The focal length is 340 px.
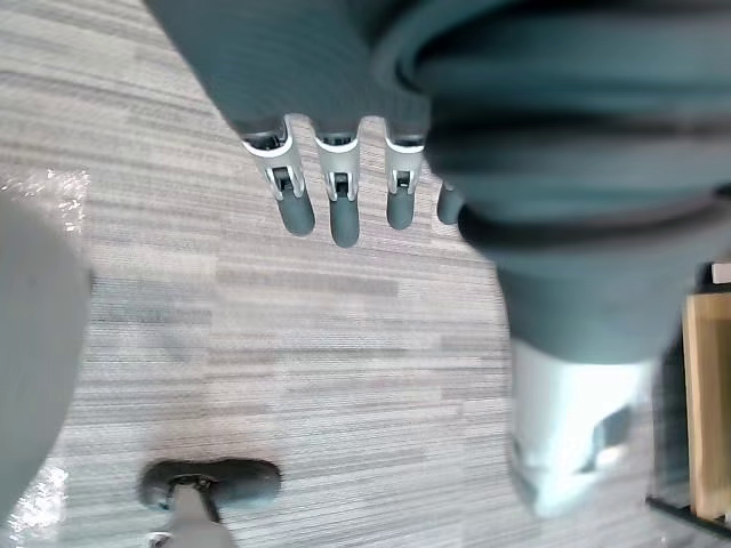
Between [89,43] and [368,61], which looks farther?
[89,43]

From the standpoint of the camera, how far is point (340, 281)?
585 millimetres

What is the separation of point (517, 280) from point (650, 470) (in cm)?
110.5

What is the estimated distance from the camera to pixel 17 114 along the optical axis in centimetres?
43.2

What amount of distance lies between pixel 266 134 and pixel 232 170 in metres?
0.49

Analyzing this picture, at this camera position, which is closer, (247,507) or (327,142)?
(327,142)

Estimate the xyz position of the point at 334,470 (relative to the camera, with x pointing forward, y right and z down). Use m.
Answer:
(0.566, -0.068, 0.308)

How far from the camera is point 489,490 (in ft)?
2.19

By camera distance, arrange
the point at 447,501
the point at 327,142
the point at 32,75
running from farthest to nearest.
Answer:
the point at 447,501
the point at 32,75
the point at 327,142

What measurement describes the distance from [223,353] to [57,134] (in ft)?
1.17

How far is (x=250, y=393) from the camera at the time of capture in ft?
1.70

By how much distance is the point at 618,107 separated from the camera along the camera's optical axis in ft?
0.15

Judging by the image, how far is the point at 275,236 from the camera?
0.54 meters

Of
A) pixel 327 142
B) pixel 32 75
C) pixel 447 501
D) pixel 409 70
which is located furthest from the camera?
pixel 447 501

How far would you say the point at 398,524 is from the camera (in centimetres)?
59.9

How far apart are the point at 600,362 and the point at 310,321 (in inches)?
20.50

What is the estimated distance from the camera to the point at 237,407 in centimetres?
51.1

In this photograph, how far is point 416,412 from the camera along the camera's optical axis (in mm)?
627

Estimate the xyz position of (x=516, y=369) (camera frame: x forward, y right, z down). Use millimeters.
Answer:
(73, 30, 18)

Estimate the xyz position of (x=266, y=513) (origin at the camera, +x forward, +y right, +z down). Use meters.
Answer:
(0.521, -0.164, 0.348)

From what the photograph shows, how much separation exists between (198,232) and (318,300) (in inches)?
8.02

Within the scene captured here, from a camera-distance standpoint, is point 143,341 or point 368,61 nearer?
point 368,61

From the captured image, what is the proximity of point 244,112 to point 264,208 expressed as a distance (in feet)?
1.59
